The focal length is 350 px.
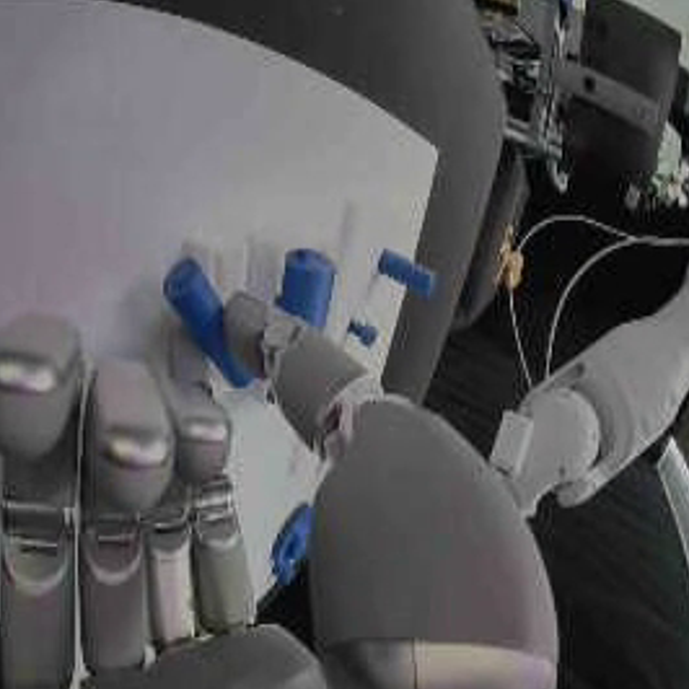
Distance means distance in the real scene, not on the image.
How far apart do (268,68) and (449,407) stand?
1767 millimetres

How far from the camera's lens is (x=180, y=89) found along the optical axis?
0.338 feet

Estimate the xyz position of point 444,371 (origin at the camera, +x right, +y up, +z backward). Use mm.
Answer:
(590, -114, -2058)

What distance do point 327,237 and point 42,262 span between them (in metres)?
0.155

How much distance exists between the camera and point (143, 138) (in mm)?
97

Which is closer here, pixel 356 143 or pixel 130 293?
pixel 130 293

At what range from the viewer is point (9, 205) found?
6.5 centimetres

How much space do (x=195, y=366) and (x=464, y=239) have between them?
1.750 ft

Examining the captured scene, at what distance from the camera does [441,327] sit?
63.9cm

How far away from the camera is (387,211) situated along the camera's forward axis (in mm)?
271

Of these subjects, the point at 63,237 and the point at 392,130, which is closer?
the point at 63,237

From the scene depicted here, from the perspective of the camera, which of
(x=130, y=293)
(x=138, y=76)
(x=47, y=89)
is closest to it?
(x=47, y=89)

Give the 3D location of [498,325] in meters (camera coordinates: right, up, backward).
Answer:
(1.311, 0.165, -2.905)

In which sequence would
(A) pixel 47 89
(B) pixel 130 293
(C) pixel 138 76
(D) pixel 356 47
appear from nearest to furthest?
(A) pixel 47 89 → (C) pixel 138 76 → (B) pixel 130 293 → (D) pixel 356 47

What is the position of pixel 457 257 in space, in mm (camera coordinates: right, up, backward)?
(185, 115, -569)

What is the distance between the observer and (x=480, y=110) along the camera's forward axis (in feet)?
1.418

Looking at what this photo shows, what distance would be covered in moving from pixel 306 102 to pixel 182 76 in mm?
71

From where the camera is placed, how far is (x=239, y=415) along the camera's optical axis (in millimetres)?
191

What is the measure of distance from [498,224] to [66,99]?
152.1 cm

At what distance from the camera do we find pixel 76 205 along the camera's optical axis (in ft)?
0.274

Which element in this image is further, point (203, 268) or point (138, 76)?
point (203, 268)

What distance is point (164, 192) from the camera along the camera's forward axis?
0.363ft

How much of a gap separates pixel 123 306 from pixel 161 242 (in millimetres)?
24
